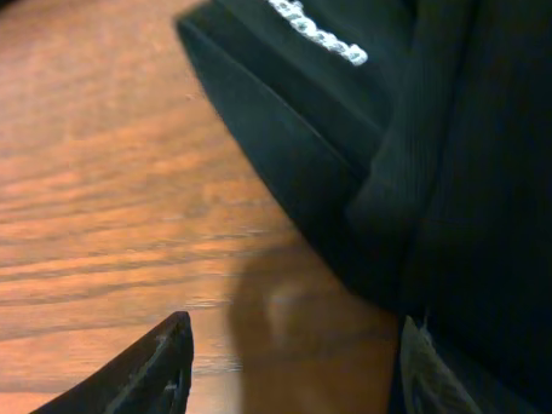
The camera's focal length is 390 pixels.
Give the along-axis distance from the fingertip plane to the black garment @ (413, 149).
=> About 3.0 cm along the axis.
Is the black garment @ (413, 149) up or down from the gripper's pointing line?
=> Move up.
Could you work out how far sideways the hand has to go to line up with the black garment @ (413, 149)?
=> 3.1 cm to the right, approximately.
